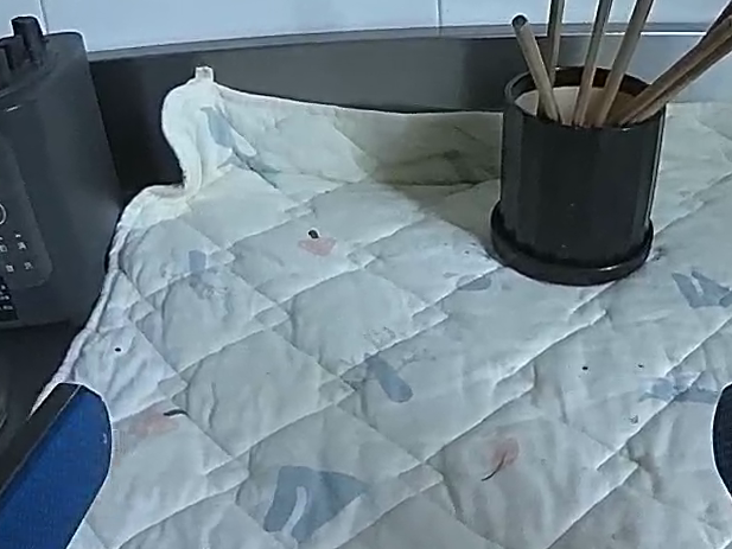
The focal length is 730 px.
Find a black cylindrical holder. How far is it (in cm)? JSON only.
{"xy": [574, 190], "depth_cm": 43.7}
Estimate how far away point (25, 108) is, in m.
0.380
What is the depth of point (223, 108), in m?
0.557
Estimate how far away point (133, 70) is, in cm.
54.6
